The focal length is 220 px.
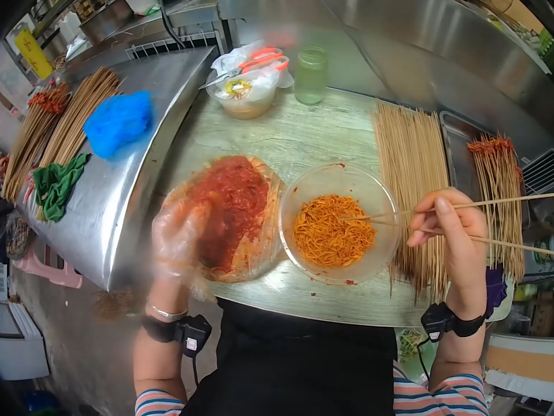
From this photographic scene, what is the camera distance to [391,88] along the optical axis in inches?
18.04

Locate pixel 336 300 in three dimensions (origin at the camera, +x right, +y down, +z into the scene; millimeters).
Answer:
(104, 167, 362)

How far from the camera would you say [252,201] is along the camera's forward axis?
35.7 cm

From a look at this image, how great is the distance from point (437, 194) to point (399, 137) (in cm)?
33.5

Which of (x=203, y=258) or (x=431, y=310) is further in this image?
(x=203, y=258)

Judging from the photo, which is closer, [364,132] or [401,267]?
[401,267]

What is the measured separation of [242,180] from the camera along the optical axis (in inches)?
13.91

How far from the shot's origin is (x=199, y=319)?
0.840 feet

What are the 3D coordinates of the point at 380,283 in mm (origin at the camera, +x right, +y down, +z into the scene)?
(193, 142, 363)

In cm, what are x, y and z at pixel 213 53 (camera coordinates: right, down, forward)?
(-16.8, -39.2, 44.3)

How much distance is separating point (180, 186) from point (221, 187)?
8.0 centimetres

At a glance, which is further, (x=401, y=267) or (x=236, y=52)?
(x=236, y=52)

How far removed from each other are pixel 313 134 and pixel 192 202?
1.044 ft

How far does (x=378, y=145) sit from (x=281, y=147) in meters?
0.22

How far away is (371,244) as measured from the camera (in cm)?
33.0

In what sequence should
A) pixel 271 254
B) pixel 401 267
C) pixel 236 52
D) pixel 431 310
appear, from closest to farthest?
pixel 431 310, pixel 271 254, pixel 401 267, pixel 236 52

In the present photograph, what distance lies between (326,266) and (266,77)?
15.25 inches

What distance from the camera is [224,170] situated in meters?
0.37

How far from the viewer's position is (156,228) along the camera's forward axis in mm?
242

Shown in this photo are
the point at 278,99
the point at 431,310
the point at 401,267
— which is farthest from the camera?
the point at 278,99

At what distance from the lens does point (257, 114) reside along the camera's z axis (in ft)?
1.52

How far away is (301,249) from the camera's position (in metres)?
0.35

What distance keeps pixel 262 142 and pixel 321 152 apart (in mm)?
131
